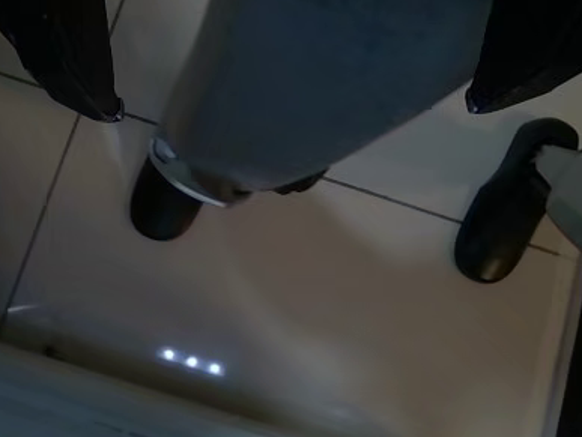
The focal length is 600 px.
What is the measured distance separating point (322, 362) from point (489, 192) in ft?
0.80

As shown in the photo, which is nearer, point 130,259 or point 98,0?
point 98,0

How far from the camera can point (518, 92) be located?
0.319ft

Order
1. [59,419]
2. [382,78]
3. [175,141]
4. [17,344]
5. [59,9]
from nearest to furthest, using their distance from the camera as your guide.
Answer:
[59,9] < [382,78] < [175,141] < [59,419] < [17,344]

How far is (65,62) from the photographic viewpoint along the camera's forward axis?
0.09 meters

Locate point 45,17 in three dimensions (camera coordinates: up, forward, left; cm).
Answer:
(2.7, 7.7, 3.3)

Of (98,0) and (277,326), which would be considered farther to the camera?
(277,326)

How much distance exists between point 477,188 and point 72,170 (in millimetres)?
420

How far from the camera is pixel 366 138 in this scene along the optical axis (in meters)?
0.17

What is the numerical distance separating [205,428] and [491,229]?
34.0 centimetres

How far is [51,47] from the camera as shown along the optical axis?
0.08 metres

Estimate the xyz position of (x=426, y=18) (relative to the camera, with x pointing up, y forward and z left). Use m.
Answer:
(0.037, 0.110, -0.025)

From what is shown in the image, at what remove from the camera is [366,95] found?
138 millimetres

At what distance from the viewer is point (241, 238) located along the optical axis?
0.60m

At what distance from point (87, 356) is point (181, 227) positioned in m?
0.15

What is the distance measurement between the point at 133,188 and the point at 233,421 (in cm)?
24.2

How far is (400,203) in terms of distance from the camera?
0.63 metres

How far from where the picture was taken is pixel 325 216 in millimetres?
618

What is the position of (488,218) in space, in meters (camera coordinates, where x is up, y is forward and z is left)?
(0.000, 0.619, -0.198)

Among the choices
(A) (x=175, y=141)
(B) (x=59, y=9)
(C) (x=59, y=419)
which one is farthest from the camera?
(C) (x=59, y=419)

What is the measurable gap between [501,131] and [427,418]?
0.31 m

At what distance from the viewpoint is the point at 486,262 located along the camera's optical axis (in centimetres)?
62.1

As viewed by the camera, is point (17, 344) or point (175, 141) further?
point (17, 344)
